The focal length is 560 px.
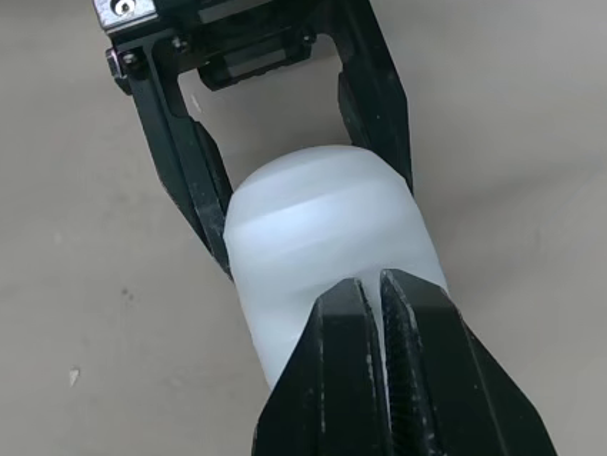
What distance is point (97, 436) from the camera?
0.21 meters

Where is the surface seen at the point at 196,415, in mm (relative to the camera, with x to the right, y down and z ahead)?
(-40, 70, 208)

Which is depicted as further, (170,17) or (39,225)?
(39,225)

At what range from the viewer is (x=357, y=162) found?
11.5 centimetres

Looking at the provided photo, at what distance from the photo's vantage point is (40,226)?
8.52 inches

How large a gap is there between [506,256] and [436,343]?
0.522 feet

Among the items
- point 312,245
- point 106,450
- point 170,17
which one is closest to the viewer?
point 312,245

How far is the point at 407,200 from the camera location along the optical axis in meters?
0.12

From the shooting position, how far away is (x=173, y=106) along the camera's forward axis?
0.507 ft

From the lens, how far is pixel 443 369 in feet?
0.22

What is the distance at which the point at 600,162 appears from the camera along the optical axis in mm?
223

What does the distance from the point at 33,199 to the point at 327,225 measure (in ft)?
0.51

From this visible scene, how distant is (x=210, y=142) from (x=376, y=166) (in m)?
0.06

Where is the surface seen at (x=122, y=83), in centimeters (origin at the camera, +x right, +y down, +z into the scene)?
(-4.9, -3.9, 15.5)

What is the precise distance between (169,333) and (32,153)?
0.286 ft

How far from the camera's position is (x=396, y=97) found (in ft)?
0.51

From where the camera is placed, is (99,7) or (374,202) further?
(99,7)

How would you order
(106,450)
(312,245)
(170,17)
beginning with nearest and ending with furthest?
(312,245) → (170,17) → (106,450)

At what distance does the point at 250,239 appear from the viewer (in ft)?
0.36

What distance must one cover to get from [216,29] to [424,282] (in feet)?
0.34

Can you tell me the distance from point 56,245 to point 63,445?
0.243ft

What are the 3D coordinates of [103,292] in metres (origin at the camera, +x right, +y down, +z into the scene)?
(-0.075, 0.024, 0.214)

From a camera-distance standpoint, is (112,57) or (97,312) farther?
(97,312)
